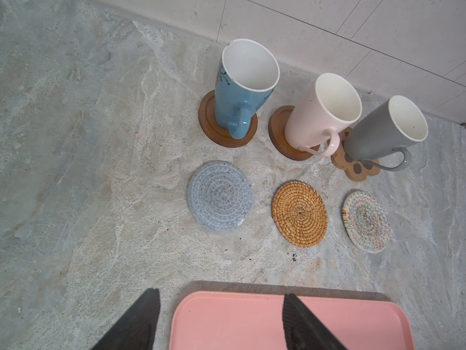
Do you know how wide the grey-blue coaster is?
About 10.5 cm.
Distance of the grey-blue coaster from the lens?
About 30.9 cm.
